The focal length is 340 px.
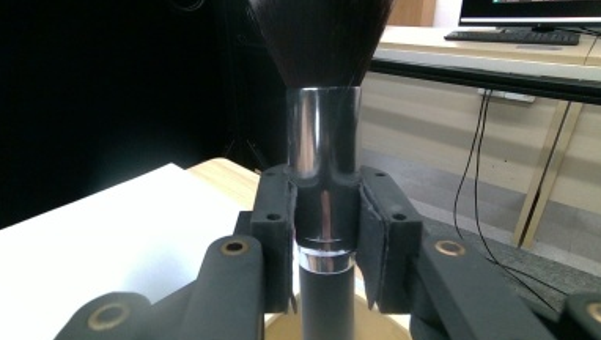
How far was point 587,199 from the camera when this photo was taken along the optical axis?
1159 millimetres

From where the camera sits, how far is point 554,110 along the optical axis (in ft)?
3.643

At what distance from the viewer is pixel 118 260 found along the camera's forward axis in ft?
1.306

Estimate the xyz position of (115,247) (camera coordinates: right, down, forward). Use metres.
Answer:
(-0.231, 0.097, 0.419)

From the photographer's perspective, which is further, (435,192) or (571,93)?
(435,192)

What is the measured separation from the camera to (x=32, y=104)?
1006 mm

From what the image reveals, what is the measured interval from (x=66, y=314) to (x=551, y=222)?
152.1 centimetres

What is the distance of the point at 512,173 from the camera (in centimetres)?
127.0

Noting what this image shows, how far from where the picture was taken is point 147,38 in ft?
3.927

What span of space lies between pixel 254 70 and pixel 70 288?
114.4 cm

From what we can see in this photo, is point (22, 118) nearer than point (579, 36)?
Yes

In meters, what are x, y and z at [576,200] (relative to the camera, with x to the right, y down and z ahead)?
(0.947, 0.106, 1.183)

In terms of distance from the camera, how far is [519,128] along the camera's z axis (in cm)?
119.0

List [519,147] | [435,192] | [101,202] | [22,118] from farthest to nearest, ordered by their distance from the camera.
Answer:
[435,192] → [519,147] → [22,118] → [101,202]

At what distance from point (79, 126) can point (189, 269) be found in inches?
38.57

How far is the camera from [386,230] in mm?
76

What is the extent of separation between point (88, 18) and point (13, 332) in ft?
3.443
